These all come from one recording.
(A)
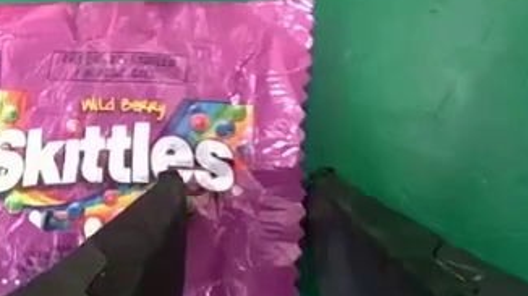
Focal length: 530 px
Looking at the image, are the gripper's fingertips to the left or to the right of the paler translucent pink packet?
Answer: right
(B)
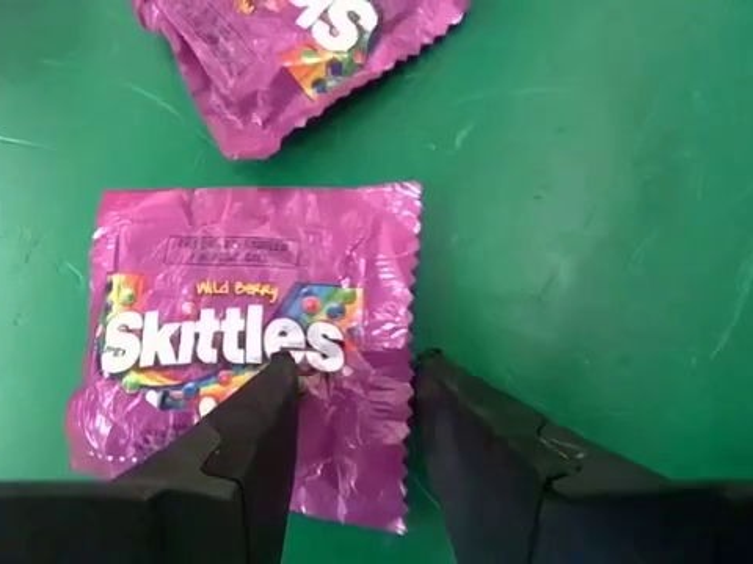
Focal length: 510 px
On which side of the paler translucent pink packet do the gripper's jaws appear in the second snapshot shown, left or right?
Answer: right
